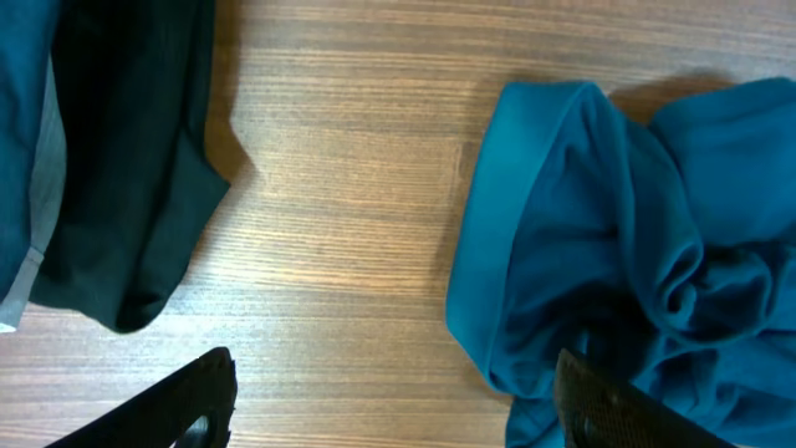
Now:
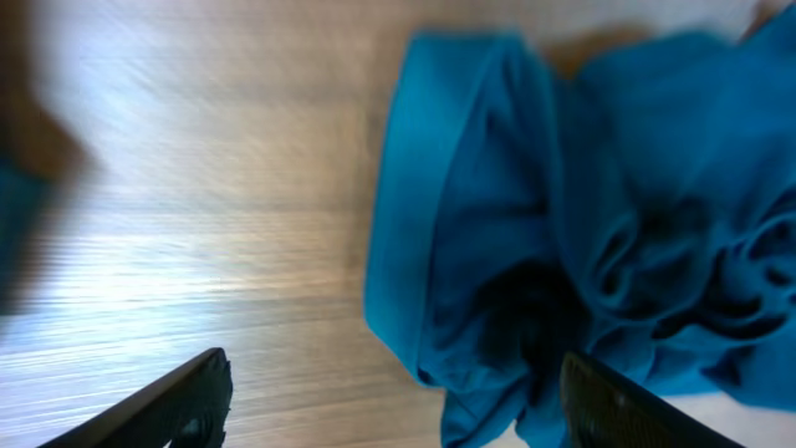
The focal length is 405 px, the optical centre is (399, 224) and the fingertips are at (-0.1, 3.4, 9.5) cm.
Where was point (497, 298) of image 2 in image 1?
[566, 313]
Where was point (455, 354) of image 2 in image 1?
[524, 360]
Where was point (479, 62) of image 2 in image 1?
[561, 105]
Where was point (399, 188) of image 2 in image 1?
[485, 208]
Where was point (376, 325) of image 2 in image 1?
[454, 327]
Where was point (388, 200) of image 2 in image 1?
[474, 218]
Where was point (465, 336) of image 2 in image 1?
[534, 344]
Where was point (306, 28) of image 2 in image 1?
[421, 76]
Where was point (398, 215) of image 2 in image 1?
[482, 231]
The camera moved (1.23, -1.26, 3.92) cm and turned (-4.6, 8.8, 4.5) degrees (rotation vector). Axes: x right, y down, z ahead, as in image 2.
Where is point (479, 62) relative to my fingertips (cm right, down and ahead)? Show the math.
In image 1: (561, 105)
Lens distortion: small
Corrected for the turn = (561, 105) rotated by (4.6, -8.8, -4.5) degrees = (485, 65)
Parallax in x = 485 − 479 = 6 px, too small to triangulate
Estimated depth ≈ 18.3 cm
Right of the camera = (x − centre x) × depth ÷ focal length = (479 − 399) × 18.3 ÷ 405 = 3.6 cm
Down from the camera = (y − centre y) × depth ÷ focal length = (62 − 224) × 18.3 ÷ 405 = -7.3 cm
From the fingertips = (right, down, depth) − fingertips = (3.6, -7.3, 18.3) − (-0.1, 3.4, 9.5) = (3.7, -10.7, 8.8) cm
Between the fingers? no
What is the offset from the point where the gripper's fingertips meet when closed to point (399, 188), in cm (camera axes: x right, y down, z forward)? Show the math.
In image 1: (485, 208)
Lens distortion: small
Corrected for the turn = (485, 208) rotated by (4.6, -8.8, -4.5) degrees = (419, 172)
Parallax in x = 419 − 399 = 20 px
Pixels from centre = 419 − 399 = 20 px
Depth = (focal length × move right − pixels from centre × move ahead) ÷ parallax = (405 × 1.23 − 20 × 3.92) ÷ 20 = (498.15 − 78.4) ÷ 20 = 419.75 ÷ 20 = 21.0 cm
Right of the camera = (x − centre x) × depth ÷ focal length = (399 − 399) × 21.0 ÷ 405 = 0.0 cm
Down from the camera = (y − centre y) × depth ÷ focal length = (188 − 224) × 21.0 ÷ 405 = -1.9 cm
From the fingertips = (right, down, depth) − fingertips = (0.0, -1.9, 21.0) − (-0.1, 3.4, 9.5) = (0.1, -5.3, 11.5) cm
Between the fingers? no
